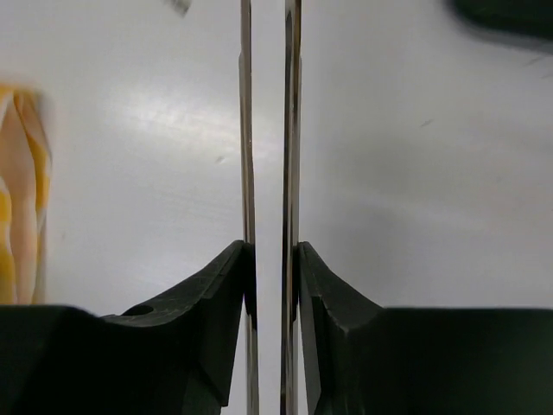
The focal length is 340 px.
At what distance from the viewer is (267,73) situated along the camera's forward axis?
0.24m

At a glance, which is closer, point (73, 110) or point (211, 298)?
point (211, 298)

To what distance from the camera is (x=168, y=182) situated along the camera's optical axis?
0.25 meters

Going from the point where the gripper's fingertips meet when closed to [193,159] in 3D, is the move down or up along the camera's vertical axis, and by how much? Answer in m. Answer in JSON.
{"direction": "up", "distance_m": 0.052}

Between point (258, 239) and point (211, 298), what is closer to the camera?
point (211, 298)

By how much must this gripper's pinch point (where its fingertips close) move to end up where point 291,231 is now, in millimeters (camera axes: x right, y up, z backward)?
(11, 0, -103)

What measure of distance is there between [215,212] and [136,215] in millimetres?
61

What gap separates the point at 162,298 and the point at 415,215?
0.673ft

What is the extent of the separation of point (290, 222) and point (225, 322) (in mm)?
158

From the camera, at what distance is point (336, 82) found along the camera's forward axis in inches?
9.24

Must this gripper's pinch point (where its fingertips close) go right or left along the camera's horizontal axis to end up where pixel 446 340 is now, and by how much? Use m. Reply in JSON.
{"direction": "right", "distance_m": 0.021}

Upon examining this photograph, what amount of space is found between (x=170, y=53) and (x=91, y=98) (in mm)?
68

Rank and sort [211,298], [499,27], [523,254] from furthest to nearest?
[523,254] > [499,27] > [211,298]

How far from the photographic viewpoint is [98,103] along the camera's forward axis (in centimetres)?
24.6

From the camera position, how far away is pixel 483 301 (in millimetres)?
253

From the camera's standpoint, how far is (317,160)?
24.4 centimetres

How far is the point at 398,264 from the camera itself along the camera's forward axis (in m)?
0.25

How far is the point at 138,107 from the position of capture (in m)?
0.24

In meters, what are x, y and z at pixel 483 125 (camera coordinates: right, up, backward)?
(0.139, 0.055, -0.234)

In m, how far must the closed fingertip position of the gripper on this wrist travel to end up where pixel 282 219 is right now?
0.10

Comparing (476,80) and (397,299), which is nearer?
(476,80)

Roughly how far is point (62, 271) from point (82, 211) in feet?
0.18

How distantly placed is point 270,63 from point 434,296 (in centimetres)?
20.8

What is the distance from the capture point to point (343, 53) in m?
0.23

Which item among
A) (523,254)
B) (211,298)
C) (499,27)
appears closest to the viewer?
(211,298)

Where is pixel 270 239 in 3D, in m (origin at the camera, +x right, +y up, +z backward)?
(-0.010, -0.026, -0.255)

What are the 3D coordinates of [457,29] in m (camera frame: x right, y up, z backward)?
(0.116, 0.118, -0.225)
